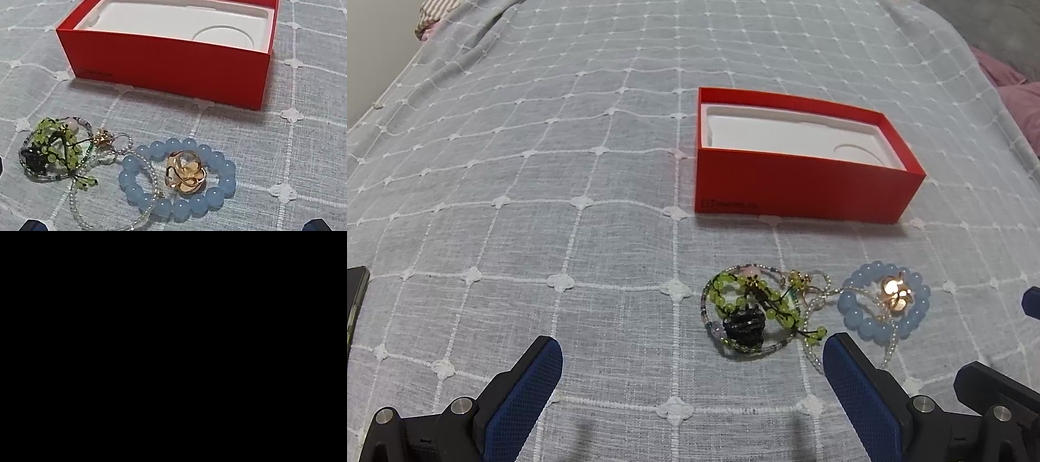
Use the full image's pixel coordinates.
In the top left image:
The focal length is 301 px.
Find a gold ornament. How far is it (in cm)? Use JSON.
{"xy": [185, 173], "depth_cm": 19.5}
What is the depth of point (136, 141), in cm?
22.0
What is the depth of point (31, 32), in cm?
33.4
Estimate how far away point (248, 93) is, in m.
0.22
